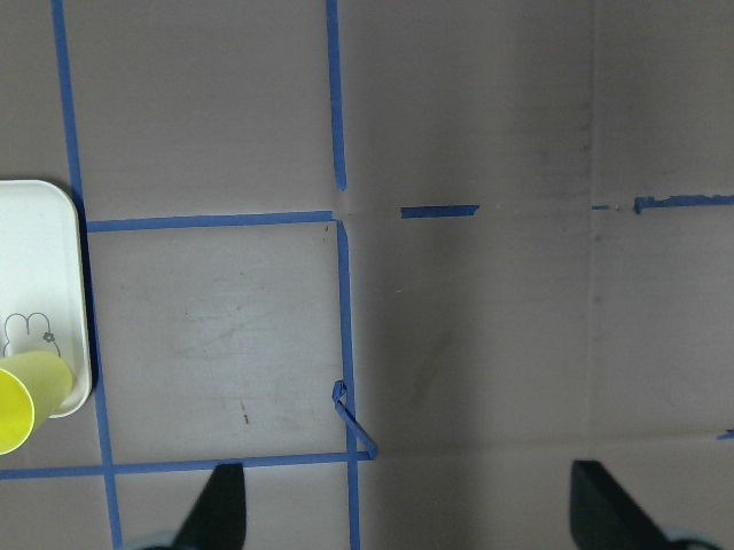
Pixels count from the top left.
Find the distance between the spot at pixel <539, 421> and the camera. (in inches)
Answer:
The depth is 21 in.
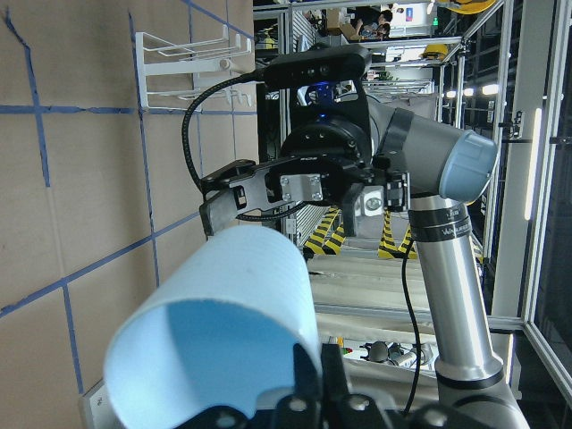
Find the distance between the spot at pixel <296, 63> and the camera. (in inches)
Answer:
The depth is 13 in.
